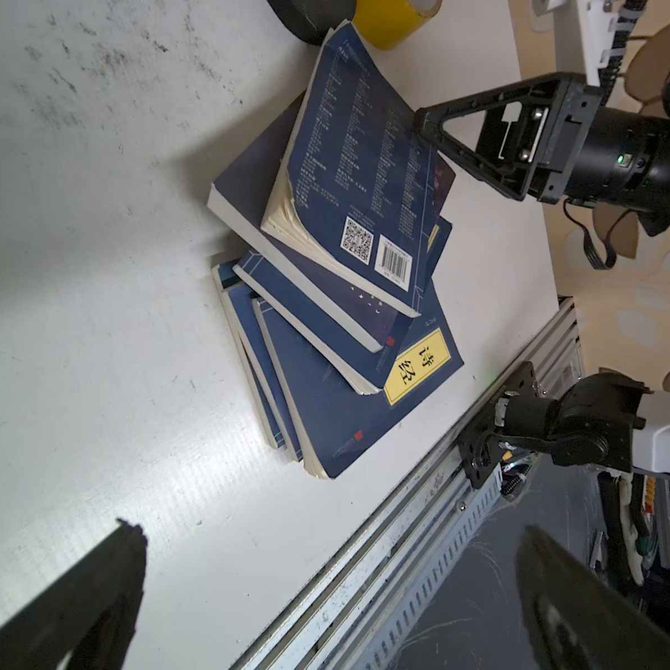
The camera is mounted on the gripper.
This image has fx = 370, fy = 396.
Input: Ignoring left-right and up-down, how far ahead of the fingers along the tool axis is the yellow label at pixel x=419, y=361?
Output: ~22.3 cm.
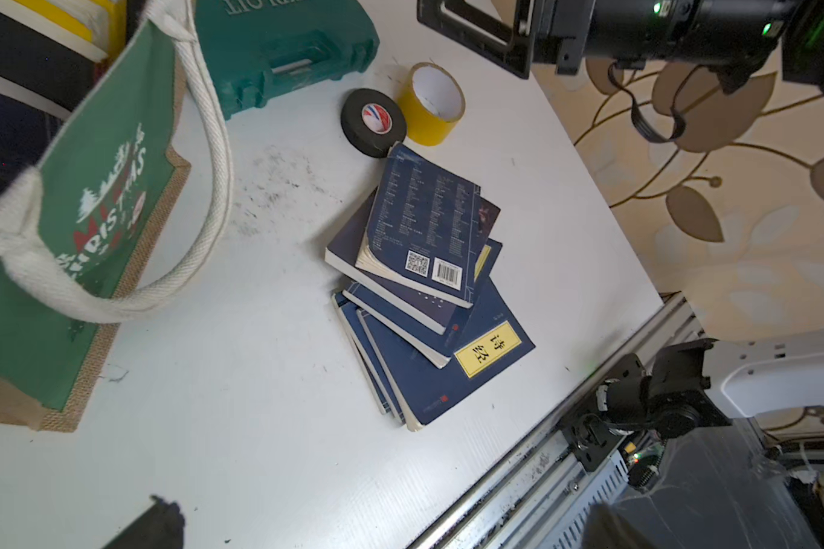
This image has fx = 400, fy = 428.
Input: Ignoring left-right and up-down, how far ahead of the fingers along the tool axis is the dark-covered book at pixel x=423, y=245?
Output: ~35.4 cm.
